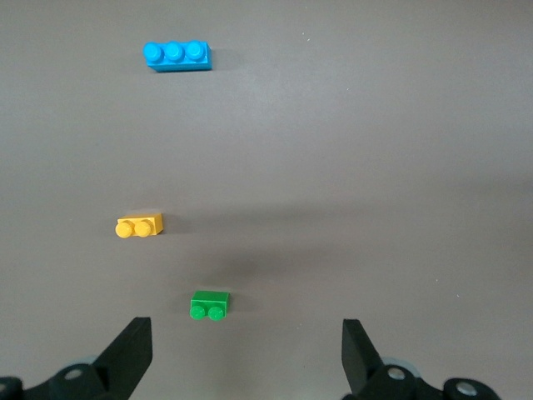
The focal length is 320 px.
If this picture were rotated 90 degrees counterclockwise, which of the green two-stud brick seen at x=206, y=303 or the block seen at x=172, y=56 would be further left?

the block

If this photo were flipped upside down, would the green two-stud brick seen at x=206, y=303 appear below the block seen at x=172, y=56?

no

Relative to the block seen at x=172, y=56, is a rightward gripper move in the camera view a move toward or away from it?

away from

